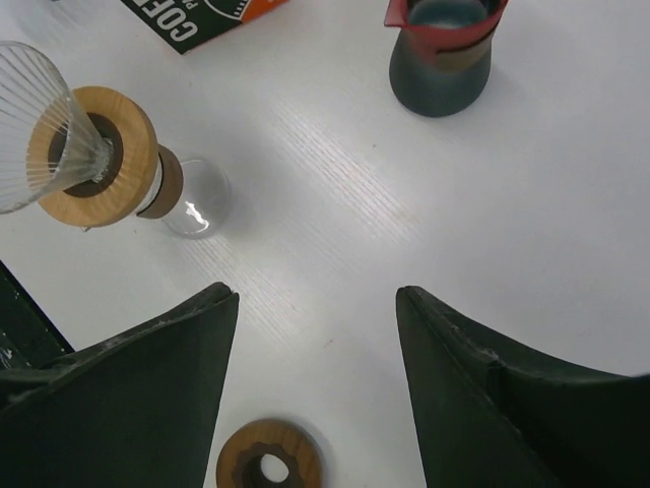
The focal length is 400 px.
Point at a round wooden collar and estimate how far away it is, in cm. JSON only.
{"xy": [262, 437], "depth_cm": 36.1}
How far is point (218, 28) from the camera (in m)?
0.409
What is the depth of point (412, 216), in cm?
37.0
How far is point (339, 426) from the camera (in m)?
0.372
